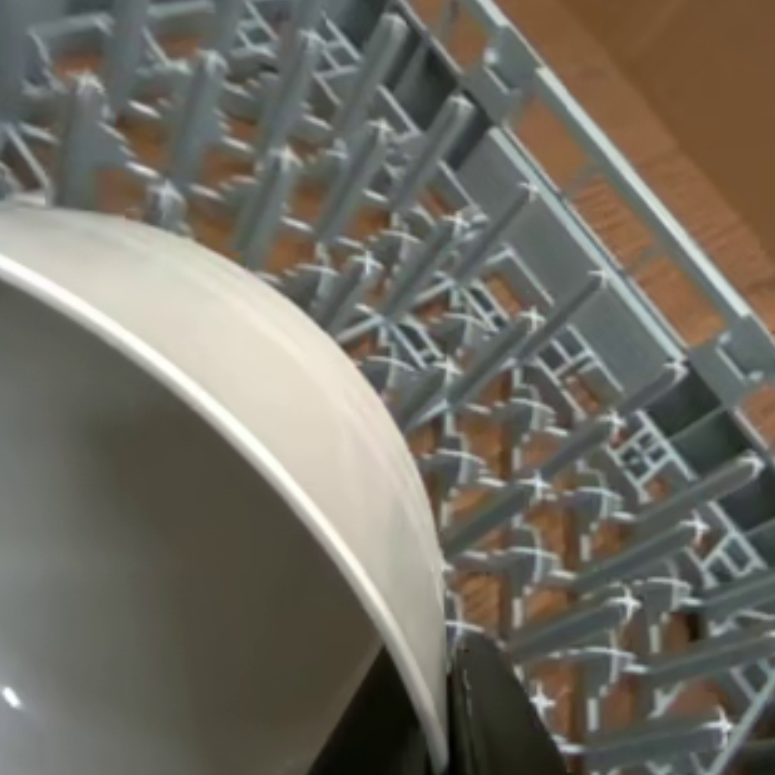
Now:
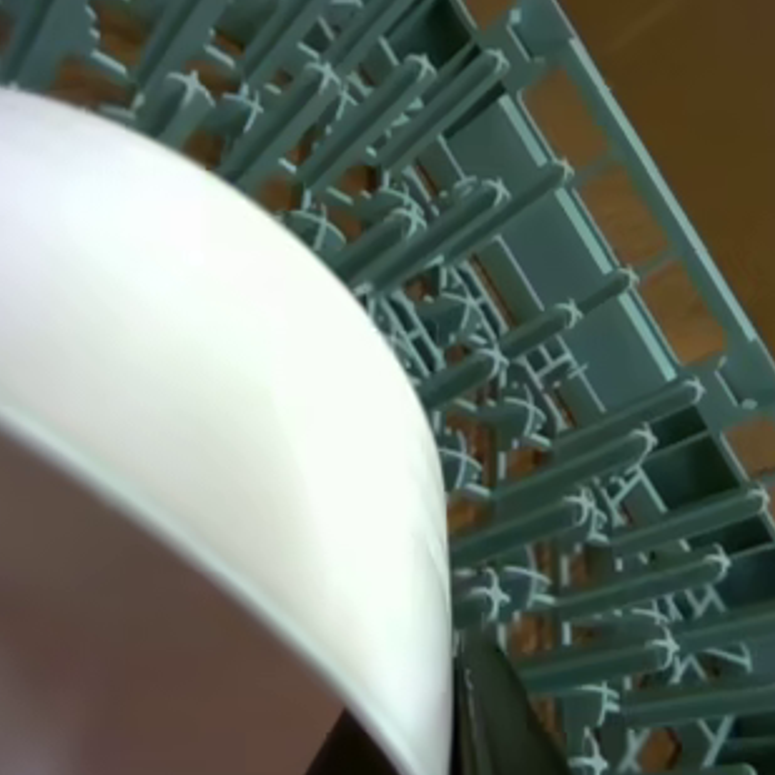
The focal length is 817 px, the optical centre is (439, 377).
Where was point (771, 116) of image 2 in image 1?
out of view
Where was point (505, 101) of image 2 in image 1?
[494, 132]
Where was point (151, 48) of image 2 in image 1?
[171, 148]
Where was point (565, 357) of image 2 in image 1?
[585, 353]
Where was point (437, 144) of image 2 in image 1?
[444, 176]
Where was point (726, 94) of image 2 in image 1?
[748, 71]
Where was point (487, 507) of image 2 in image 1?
[497, 496]
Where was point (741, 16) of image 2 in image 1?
out of view
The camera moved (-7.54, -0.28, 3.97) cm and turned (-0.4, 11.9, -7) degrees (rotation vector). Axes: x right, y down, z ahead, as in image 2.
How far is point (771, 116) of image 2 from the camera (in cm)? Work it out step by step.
Same point in image 1: out of view, so can't triangulate
Depth by eye ≈ 52.9 cm
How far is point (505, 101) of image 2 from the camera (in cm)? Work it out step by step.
Same point in image 1: (494, 132)
Lens distortion: small
With the camera's turn undone = (494, 132) rotated by (0.4, -11.9, 7) degrees = (354, 123)
Parallax in x = 354 − 505 = -151 px
Pixels from centre = 354 − 439 = -85 px
Depth = (focal length × move right − pixels from centre × move ahead) ÷ parallax = (817 × (-7.54) − (-85) × 3.97) ÷ (-151) = (-6160.18 − (-337.45)) ÷ (-151) = -5822.73 ÷ (-151) = 38.6 cm
